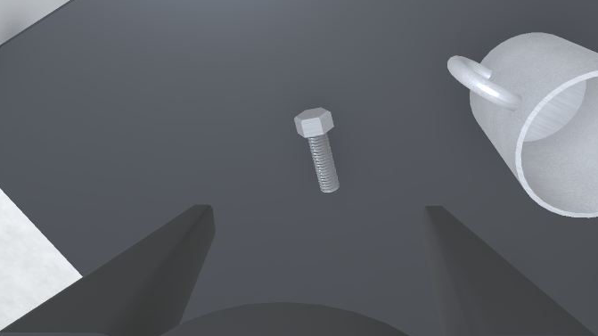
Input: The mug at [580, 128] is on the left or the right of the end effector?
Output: right
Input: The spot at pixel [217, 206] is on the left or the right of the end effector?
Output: left
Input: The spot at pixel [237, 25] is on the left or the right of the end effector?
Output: left
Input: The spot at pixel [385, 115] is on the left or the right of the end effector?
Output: right
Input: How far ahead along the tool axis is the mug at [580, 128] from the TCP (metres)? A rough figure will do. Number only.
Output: 0.17
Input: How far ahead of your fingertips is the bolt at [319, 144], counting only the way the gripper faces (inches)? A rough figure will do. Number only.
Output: 7
